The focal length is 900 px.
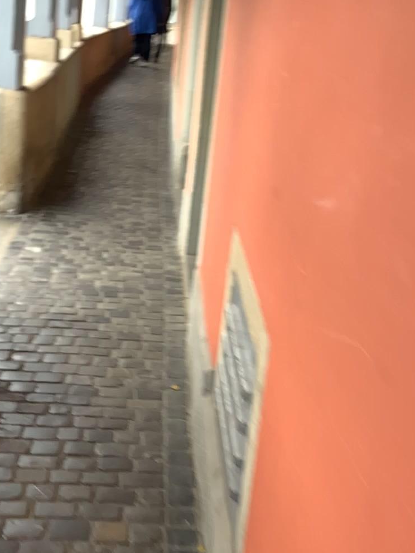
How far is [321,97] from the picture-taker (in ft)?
4.34

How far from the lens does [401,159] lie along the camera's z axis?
872mm

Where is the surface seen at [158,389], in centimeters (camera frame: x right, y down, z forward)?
(-17, 40, 320)

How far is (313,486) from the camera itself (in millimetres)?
1154

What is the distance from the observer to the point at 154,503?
2.47 metres

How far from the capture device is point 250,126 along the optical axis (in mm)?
2295

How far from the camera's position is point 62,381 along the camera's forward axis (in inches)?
127

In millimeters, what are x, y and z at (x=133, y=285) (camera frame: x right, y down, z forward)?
(-352, 42, 4290)

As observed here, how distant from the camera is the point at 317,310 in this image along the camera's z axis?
1221mm

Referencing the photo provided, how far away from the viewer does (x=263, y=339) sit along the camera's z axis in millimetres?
1737

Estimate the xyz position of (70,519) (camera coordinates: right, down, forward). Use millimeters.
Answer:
(-357, 636, 2362)

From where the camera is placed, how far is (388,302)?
34.4 inches
